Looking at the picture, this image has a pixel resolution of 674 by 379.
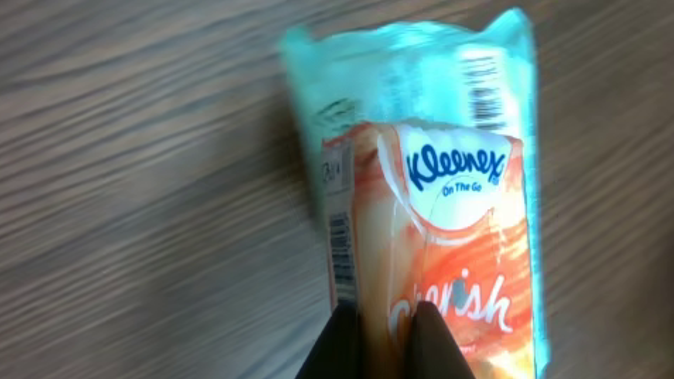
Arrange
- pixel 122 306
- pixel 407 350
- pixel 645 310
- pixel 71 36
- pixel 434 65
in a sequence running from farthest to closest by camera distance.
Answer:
pixel 645 310 → pixel 122 306 → pixel 71 36 → pixel 434 65 → pixel 407 350

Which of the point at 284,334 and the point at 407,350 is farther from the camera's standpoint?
the point at 284,334

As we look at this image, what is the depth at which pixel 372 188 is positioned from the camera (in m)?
0.09

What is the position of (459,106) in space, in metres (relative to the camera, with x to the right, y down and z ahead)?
(0.037, -0.025, 0.136)

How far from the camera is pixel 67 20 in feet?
0.68

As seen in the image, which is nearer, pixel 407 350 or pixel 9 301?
pixel 407 350

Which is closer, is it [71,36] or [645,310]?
[71,36]

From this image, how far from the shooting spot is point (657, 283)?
0.29 m

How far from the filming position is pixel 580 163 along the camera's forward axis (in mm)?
264

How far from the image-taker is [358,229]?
0.09 metres

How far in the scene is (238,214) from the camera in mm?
234

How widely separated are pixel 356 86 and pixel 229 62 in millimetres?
110

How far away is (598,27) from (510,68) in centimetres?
15.8

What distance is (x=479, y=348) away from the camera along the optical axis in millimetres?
103

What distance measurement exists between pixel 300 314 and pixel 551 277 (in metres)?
0.15

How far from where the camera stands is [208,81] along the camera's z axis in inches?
8.71

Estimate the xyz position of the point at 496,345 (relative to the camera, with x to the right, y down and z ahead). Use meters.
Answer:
(0.037, 0.036, 0.106)

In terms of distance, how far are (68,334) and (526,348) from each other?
212mm

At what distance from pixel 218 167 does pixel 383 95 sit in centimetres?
12.1

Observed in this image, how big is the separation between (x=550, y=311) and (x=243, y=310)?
0.18 m

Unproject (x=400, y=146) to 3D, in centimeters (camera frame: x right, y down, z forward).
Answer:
(1.3, -0.9, 9.3)

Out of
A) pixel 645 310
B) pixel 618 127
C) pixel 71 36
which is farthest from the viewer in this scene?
pixel 645 310

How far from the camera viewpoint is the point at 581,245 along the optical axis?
0.896 feet
